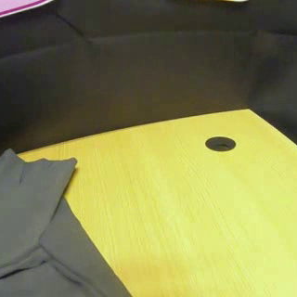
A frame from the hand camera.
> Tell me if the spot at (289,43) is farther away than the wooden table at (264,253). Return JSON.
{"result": true}
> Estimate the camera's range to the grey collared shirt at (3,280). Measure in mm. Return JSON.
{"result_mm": 289}
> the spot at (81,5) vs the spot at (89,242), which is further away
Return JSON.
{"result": "spot at (81,5)"}
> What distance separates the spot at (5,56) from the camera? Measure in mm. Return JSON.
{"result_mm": 436}
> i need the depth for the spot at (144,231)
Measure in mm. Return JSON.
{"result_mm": 354}
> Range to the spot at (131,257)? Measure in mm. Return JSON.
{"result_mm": 316}
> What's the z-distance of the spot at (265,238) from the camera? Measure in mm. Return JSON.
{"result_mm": 319}
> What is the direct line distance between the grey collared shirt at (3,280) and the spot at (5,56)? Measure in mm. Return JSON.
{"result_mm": 391}
